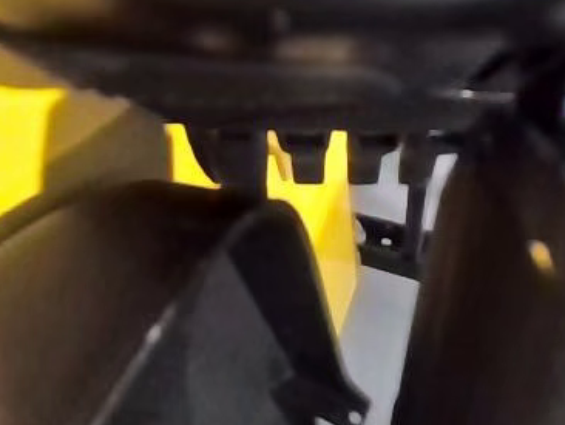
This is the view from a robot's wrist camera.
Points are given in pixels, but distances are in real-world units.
Input: Give an estimate of the distance between the point at <247, 141> and the point at <193, 295>. Reply in plain English.
Output: The 3D distance between the point at <247, 141> and the point at <193, 295> comes to 3.8cm.
Input: i need the depth for the point at <397, 408>
Reply in plain English.
Output: The point at <397, 408> has a depth from the camera of 7.0cm.
Input: What's the length of the vector from the point at <426, 356> to the point at <283, 217>? Reply in plain English.
Output: Taking depth into account, the point at <426, 356> and the point at <283, 217> are 5.2cm apart.
Input: How long would a straight line from the point at <141, 164> to the point at <397, 408> be? Reply in plain English.
Output: In the real scene, the point at <141, 164> and the point at <397, 408> are separated by 9.0cm, point to point.
Input: Checking: how far is the point at <247, 141> from my camera right now? Reply in plain English.
Output: From where the picture was taken, the point at <247, 141> is about 10.0cm away.
